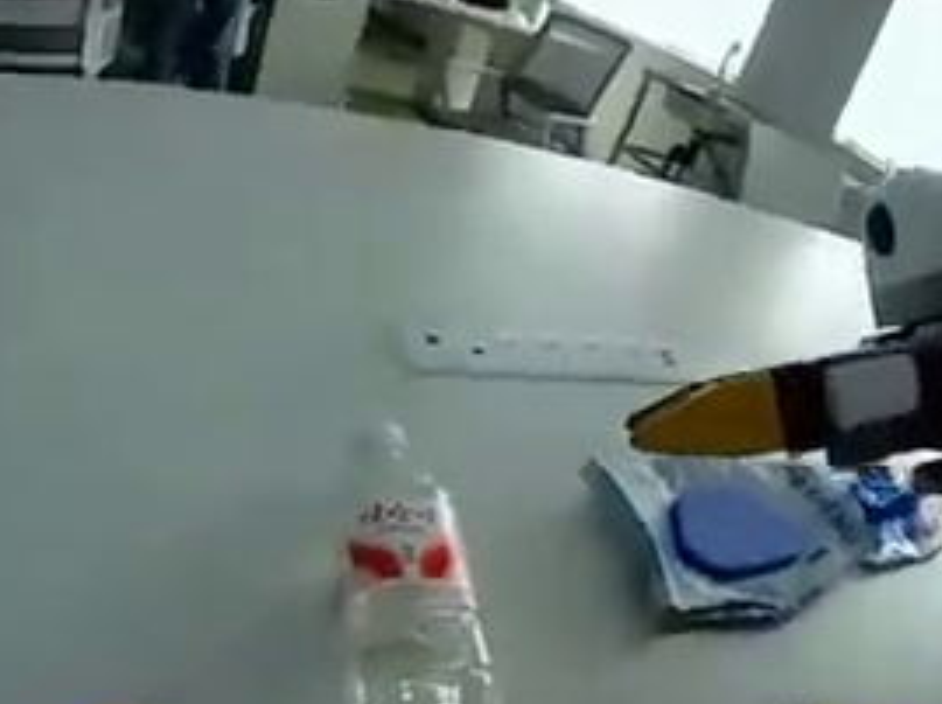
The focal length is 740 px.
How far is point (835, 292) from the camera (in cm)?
109.5
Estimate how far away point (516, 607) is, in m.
0.35
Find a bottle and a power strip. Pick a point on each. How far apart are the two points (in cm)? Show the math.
Bottle: at (421, 688), depth ≈ 26.0 cm
Power strip: at (439, 348), depth ≈ 51.7 cm
Difference across the image ≈ 14.5 cm
Depth difference = 51.7 - 26.0 = 25.7 cm
Total distance = √(difference across the image² + depth difference²) = √(14.5² + 25.7²) = 29.5 cm
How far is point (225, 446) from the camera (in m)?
0.37
